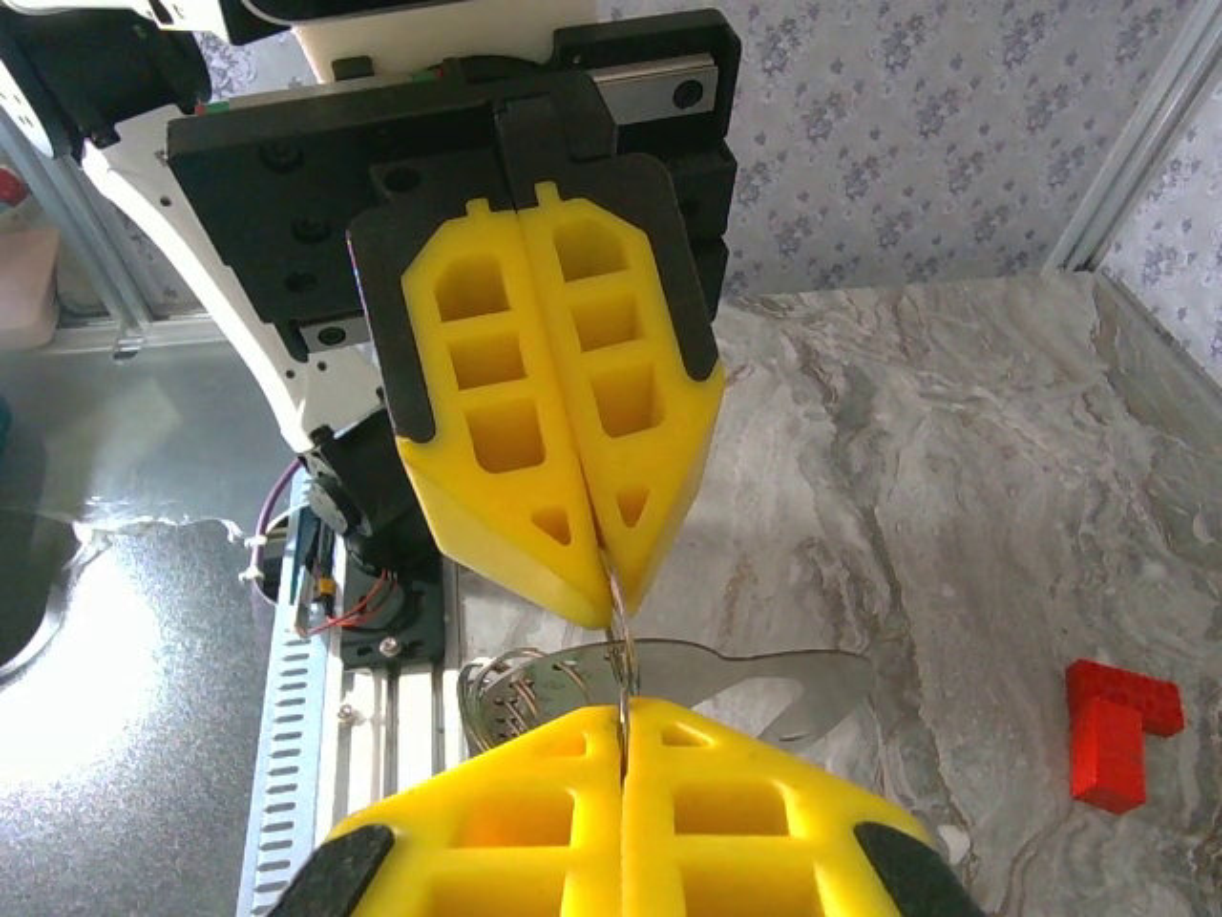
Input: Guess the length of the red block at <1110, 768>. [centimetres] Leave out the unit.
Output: 6.7
